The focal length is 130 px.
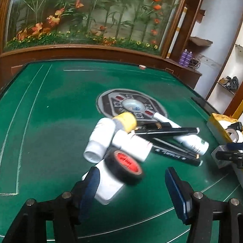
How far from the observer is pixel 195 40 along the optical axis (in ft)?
4.134

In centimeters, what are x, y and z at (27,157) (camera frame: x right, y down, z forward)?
(-15.5, 5.3, 17.2)

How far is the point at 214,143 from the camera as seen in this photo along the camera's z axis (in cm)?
31.1

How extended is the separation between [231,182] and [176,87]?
0.486 metres

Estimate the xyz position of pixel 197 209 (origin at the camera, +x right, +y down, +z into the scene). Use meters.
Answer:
(0.042, 0.049, 0.054)

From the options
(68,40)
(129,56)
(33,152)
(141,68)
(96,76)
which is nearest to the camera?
(33,152)

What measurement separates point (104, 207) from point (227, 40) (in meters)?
1.954

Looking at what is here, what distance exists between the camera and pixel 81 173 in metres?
0.179

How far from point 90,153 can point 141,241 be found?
14.3cm

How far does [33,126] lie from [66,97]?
12.3 centimetres

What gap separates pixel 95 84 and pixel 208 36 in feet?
6.129

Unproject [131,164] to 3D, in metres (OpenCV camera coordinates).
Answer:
(0.012, 0.055, 0.167)

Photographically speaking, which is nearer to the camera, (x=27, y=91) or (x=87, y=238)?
(x=87, y=238)

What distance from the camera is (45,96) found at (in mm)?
308

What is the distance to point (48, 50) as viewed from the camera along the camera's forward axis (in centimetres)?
94.4

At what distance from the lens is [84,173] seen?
0.589 ft

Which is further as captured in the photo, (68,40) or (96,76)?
(68,40)

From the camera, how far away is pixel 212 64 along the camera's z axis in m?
1.325

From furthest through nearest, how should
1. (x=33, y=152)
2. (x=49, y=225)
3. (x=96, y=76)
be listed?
(x=96, y=76)
(x=33, y=152)
(x=49, y=225)

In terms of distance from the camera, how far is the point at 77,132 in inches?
9.38

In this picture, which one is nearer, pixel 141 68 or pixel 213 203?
pixel 213 203

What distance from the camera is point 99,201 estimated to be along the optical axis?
15.0cm

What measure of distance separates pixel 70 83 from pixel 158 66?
131.5 cm
